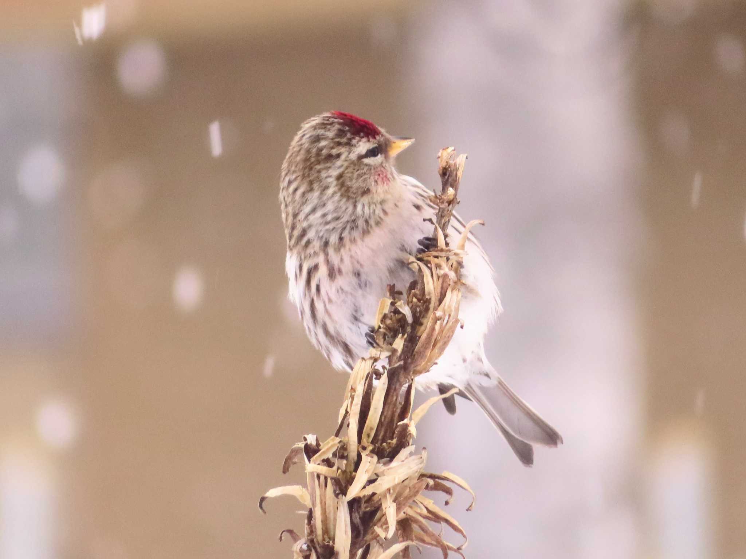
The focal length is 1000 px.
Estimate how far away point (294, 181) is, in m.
0.308
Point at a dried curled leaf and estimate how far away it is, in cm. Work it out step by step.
Position in the image: (286, 491)
Opposite edges: (259, 499), (307, 492)
Size in the image = √((307 − 259)² + (499 − 492)²) = 49 px
True size ≈ 1.2 cm
Distance = focal length × true size ÷ size in the image = 1000 × 1.2 ÷ 49 = 24.5 cm
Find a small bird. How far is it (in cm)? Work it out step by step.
Position in the image: (375, 254)
Opposite edges: (294, 138), (530, 463)
Size in the image = √((530 − 294)² + (463 − 138)²) = 402 px
True size ≈ 12.5 cm
Distance = focal length × true size ÷ size in the image = 1000 × 12.5 ÷ 402 = 31.1 cm
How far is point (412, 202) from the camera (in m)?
0.313
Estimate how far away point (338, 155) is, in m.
0.296
